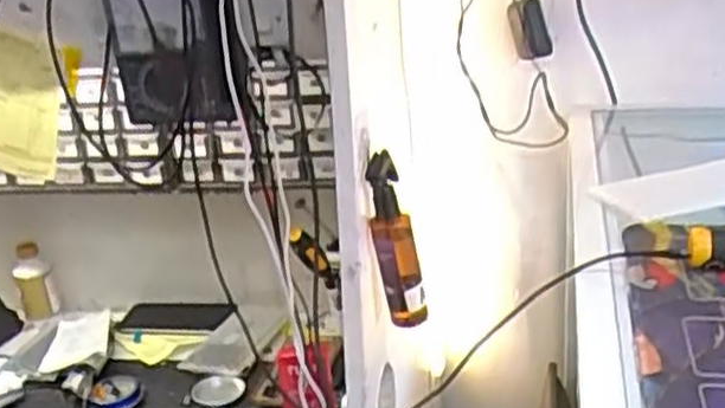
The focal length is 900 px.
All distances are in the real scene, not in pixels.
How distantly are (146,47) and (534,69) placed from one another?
467mm

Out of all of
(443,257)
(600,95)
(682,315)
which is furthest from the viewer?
(443,257)

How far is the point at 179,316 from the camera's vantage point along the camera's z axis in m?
1.25

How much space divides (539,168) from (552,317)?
0.622 ft

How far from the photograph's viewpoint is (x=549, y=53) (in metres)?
1.06

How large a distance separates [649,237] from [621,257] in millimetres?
61

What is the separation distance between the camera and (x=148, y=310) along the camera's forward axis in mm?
1267

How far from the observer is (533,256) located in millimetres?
1226

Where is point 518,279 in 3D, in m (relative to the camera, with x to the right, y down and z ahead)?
(0.218, 0.106, 1.250)

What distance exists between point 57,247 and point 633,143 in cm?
79.3

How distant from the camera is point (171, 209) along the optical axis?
1170 millimetres

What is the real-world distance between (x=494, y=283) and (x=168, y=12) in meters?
0.68

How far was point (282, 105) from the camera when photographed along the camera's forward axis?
37.47 inches

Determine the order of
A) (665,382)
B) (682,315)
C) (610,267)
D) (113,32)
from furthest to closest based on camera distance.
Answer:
1. (113,32)
2. (610,267)
3. (682,315)
4. (665,382)

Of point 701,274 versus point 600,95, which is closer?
point 701,274

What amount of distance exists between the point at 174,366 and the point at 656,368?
2.368 ft

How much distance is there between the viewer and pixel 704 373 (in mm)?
553

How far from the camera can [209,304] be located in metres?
1.24

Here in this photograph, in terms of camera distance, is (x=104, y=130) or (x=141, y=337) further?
(x=141, y=337)

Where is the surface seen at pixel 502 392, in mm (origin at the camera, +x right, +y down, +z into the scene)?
(203, 273, 1287)

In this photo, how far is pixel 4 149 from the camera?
0.87 metres

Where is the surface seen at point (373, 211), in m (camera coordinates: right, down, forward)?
(0.010, 0.006, 0.796)
